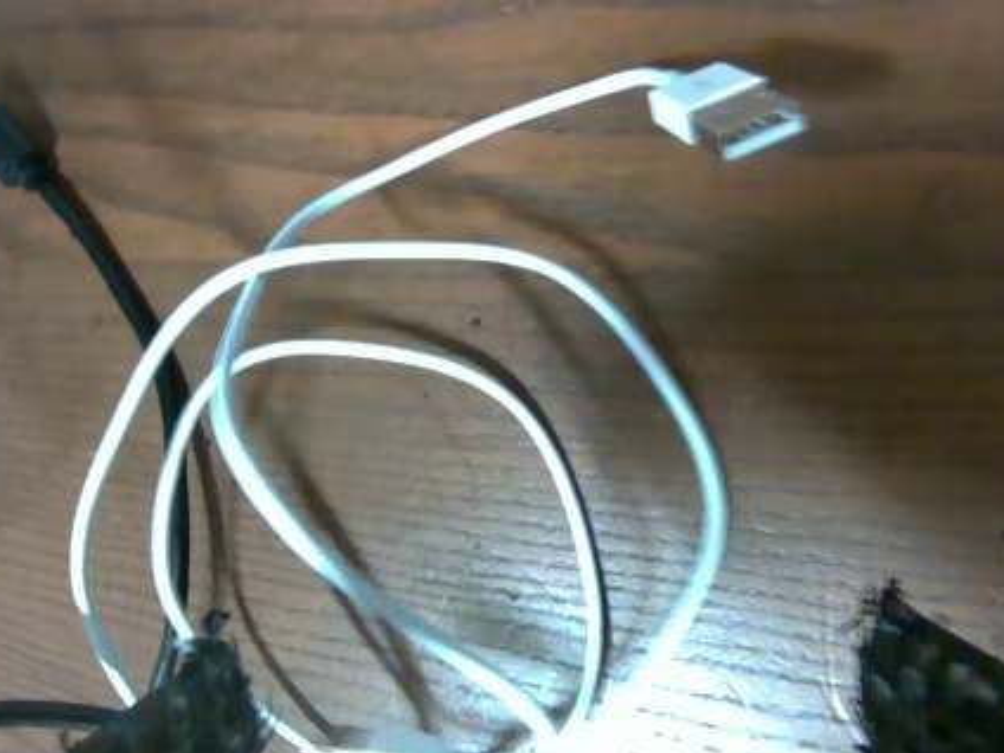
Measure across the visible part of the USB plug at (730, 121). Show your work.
True size ≈ 1.9 cm
Opposite edges: (706, 66), (745, 155)
Size in the image = √((745 - 706)² + (155 - 66)²) = 97 px
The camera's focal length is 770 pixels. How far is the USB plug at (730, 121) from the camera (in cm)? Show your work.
Depth = focal length × true size / size in the image = 770 × 1.9 / 97 = 15.1 cm
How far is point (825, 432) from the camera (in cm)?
13.8
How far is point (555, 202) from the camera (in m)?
0.155
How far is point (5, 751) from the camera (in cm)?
22.4
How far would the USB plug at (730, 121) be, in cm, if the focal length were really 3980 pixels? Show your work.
Depth = focal length × true size / size in the image = 3980 × 1.9 / 97 = 78.0 cm
